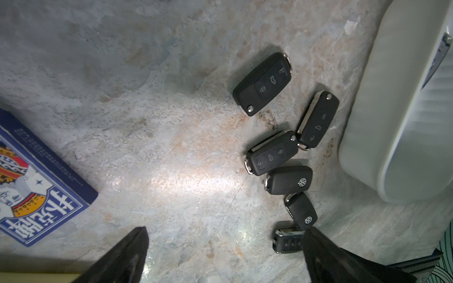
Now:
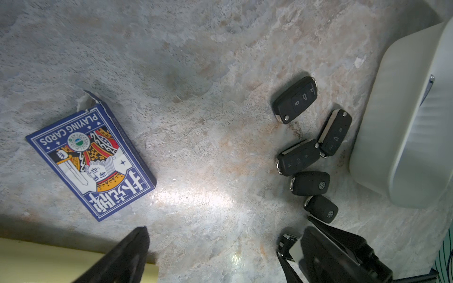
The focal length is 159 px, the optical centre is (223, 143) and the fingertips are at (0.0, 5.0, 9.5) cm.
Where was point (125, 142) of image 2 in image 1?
[36, 158]
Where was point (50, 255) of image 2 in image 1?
out of view
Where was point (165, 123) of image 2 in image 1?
[95, 128]
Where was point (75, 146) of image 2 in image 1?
out of view
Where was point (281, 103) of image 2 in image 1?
[242, 91]
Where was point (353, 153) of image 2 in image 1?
[343, 142]
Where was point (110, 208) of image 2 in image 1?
[38, 232]
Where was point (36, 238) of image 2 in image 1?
out of view
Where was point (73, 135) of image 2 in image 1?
out of view
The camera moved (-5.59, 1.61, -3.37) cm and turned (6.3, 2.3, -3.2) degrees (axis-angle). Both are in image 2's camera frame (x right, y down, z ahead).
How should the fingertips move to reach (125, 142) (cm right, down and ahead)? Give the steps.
Match in image 1: (36, 158)
Lens distortion: small
With the camera's turn undone = (36, 158) rotated by (-6.3, -2.3, 3.2) degrees = (16, 166)
Disparity in x = 16 − 125 = -109 px
Pixels from centre = 16 − 223 = -207 px
Depth = (focal length × move right − pixels from centre × move ahead) / disparity = (159 × (-5.59) − (-207) × (-3.37)) / (-109) = (-888.81 − 697.59) / (-109) = -1586.4 / (-109) = 14.6 cm
Right of the camera = (x − centre x) × depth / focal length = (125 − 223) × 14.6 / 159 = -9.0 cm
Down from the camera = (y − centre y) × depth / focal length = (142 − 143) × 14.6 / 159 = -0.1 cm
Offset = (right, down, depth) − fingertips = (-9.0, -0.1, 14.6) − (0.0, 5.0, 9.5) = (-9.0, -5.1, 5.1) cm
Between the fingers? no
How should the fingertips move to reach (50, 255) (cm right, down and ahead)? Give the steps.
Match in image 1: out of view, so can't triangulate
Depth by eye ≈ 14.5 cm
Right of the camera ≈ -15.9 cm
Down from the camera ≈ 9.6 cm
Offset = (right, down, depth) − fingertips = (-15.9, 9.6, 14.5) − (0.0, 5.0, 9.5) = (-15.9, 4.6, 5.0) cm
Between the fingers? no
